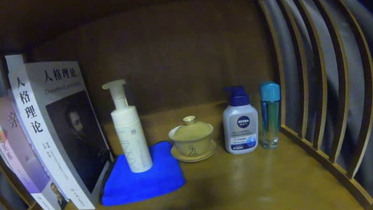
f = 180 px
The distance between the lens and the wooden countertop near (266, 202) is 8in.
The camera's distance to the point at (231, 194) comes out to 9in.
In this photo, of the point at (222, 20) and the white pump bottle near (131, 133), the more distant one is the point at (222, 20).
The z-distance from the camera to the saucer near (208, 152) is 13in.
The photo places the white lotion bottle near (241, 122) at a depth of 12in.
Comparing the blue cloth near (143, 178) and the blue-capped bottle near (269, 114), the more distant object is the blue-capped bottle.
